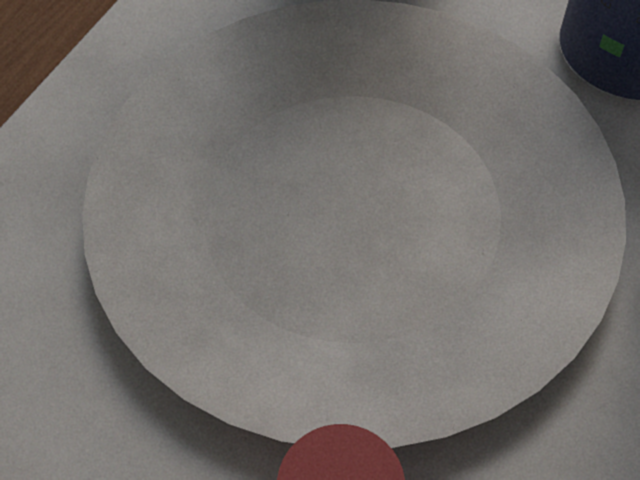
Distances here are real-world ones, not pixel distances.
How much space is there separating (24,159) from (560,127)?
22.1 centimetres

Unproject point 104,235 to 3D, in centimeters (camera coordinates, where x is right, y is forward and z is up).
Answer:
(-8.0, 33.0, 0.2)

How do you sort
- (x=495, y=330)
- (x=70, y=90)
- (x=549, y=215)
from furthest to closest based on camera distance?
(x=70, y=90) > (x=549, y=215) > (x=495, y=330)

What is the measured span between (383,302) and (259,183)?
7.3 centimetres

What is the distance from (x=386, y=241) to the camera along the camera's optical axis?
34.0 centimetres

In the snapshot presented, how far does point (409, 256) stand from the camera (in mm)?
337

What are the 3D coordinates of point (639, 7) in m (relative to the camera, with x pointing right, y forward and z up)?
(0.121, 0.336, 0.088)

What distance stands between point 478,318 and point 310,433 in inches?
4.10

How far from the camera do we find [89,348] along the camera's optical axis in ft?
1.061

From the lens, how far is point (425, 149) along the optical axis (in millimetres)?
364

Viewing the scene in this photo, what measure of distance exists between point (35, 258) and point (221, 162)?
3.25 inches

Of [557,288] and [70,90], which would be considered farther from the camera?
[70,90]

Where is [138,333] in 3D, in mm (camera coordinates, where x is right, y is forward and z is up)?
(-63, 307, -33)

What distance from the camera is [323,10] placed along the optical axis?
38.9 cm

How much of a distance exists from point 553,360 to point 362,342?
0.067 metres

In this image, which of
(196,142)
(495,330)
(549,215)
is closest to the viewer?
(495,330)

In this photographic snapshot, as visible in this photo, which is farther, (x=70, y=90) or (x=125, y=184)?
(x=70, y=90)

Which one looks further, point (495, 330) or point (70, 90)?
point (70, 90)

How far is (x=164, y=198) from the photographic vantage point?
1.136ft

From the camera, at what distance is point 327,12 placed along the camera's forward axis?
38.9 centimetres

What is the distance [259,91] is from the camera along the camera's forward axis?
0.377 m

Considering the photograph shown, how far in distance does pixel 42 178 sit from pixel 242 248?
0.093 metres

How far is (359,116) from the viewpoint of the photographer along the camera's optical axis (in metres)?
0.374
